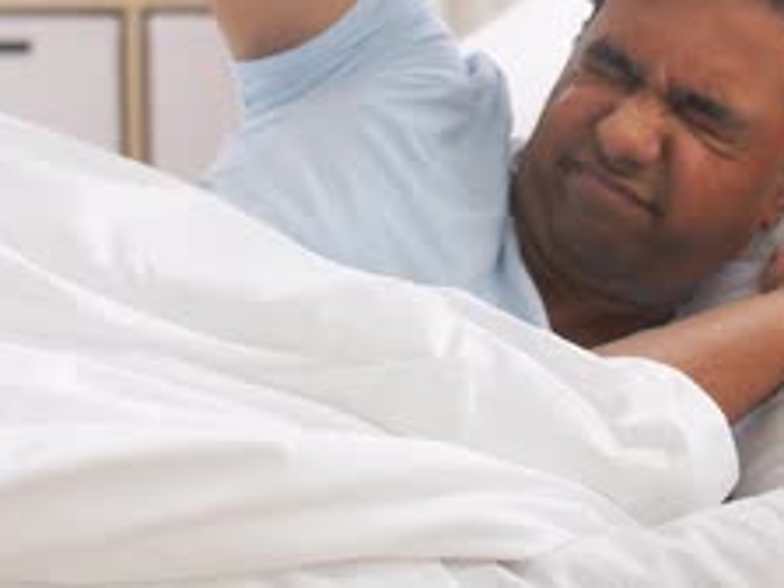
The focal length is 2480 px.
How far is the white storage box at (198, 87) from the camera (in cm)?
368.9
